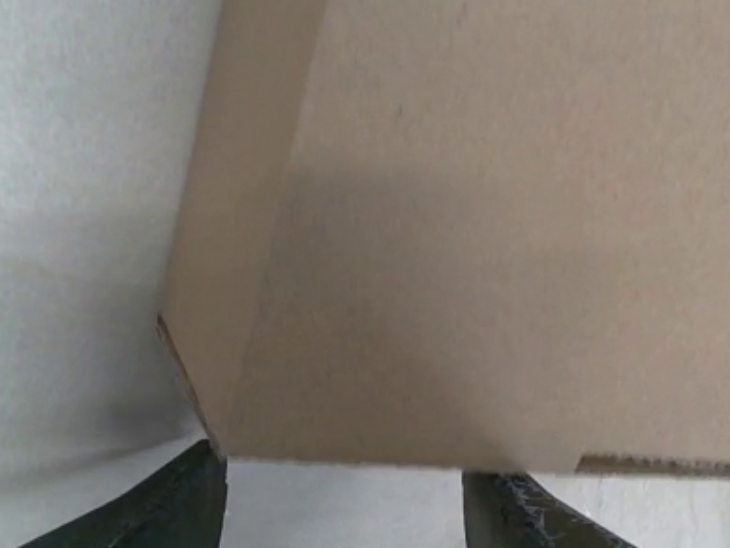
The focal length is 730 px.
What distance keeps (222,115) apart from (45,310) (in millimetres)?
53

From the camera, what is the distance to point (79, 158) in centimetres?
13.7

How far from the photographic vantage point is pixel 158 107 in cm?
14.0

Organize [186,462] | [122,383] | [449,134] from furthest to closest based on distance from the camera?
1. [122,383]
2. [186,462]
3. [449,134]

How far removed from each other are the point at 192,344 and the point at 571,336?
0.200 ft

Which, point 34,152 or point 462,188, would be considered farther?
point 34,152

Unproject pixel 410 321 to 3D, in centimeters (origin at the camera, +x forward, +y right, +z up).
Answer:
(10.2, 0.6, -0.7)

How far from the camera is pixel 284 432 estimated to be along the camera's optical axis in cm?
10.1

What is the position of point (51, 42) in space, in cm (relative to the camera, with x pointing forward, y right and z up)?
(13.1, -5.4, 4.0)

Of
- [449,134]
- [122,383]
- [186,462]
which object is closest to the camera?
[449,134]

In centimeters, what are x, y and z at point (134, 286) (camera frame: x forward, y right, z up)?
(14.7, -4.6, -0.3)

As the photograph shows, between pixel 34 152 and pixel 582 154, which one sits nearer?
pixel 582 154

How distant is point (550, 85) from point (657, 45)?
17mm

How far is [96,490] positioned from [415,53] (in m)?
0.115

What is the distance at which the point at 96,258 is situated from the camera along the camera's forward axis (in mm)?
143

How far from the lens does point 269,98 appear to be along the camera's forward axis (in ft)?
0.341

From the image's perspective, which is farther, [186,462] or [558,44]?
[186,462]

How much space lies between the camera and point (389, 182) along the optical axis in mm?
97

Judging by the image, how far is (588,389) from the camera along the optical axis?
11.6cm

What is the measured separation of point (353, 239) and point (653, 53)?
0.050m

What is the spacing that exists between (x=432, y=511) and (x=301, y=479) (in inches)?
1.61

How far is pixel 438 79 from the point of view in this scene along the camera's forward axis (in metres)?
0.095

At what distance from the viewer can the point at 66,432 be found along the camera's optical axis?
0.148 m
